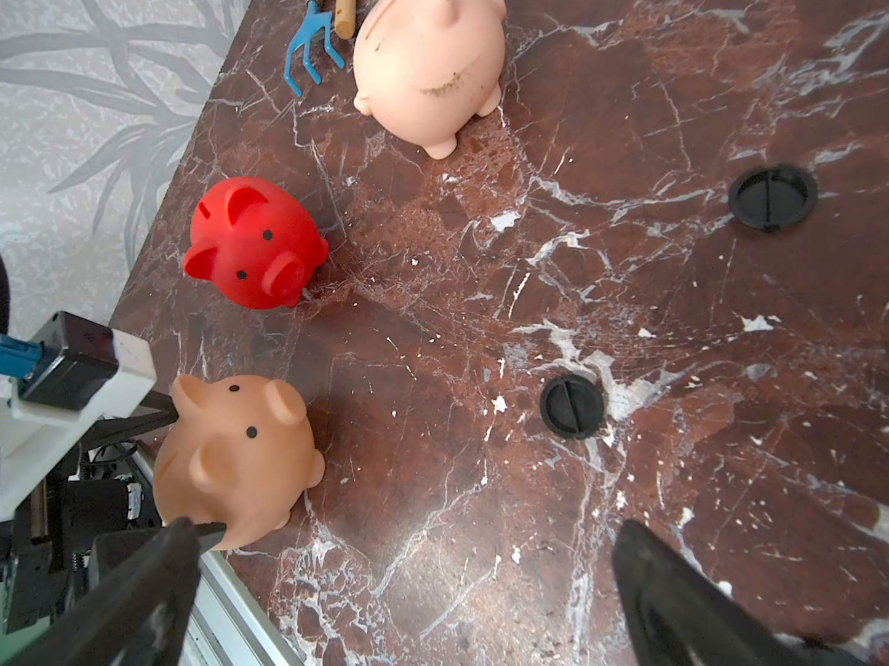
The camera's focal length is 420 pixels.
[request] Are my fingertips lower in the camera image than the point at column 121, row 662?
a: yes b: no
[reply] b
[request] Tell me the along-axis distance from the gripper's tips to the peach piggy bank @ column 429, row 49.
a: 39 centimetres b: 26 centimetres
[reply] b
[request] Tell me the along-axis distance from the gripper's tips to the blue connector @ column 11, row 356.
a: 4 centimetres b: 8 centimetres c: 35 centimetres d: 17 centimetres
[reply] b
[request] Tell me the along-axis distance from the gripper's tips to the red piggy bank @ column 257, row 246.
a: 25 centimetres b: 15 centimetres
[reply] a
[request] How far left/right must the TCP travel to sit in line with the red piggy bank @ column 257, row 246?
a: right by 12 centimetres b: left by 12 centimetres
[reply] b
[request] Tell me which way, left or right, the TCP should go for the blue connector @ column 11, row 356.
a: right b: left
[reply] b
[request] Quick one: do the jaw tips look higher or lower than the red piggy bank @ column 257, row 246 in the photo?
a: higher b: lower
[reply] b
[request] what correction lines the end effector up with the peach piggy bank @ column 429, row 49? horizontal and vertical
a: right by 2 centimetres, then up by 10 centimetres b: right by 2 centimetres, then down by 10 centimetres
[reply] a
